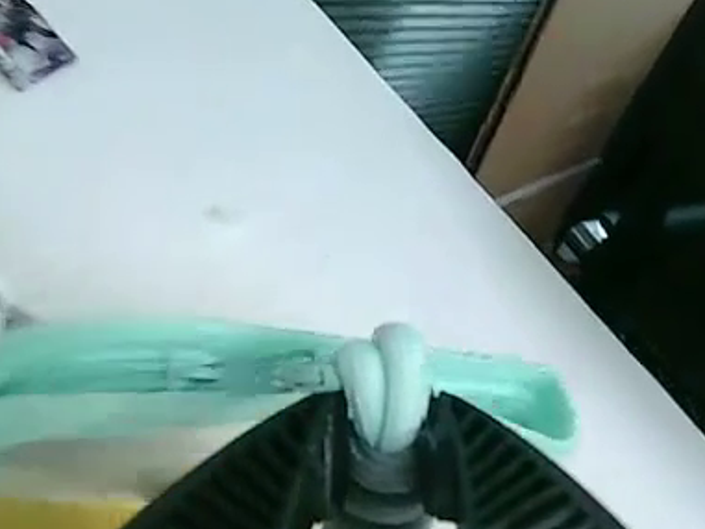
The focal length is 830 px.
How much extra distance from the camera does point [335, 32] have compared with point [480, 446]?
Answer: Along the depth axis, point [335, 32] lies beyond point [480, 446] by 53.6 cm.
Straight-line distance, point [335, 32] to point [557, 176]?
Answer: The segment joining point [335, 32] and point [557, 176] has a length of 87.4 cm.
Depth estimate for the mint knot @ [387, 378], please.
Answer: Measured from the camera, the mint knot @ [387, 378] is 13.6 cm away.
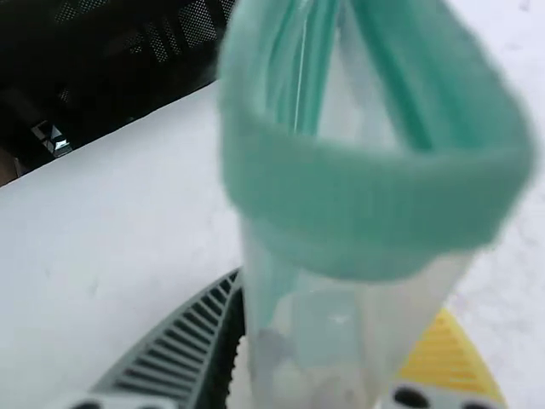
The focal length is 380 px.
How much extra distance from the camera does point [104, 262] have compared with point [526, 196]?
Answer: Along the depth axis, point [104, 262] lies beyond point [526, 196] by 5.7 cm.
Straight-line distance, point [126, 50] to point [175, 66]?
Answer: The segment joining point [126, 50] and point [175, 66] has a length of 7.5 cm.
Depth estimate for point [16, 167], please.
Answer: Measured from the camera, point [16, 167] is 120.6 cm away.
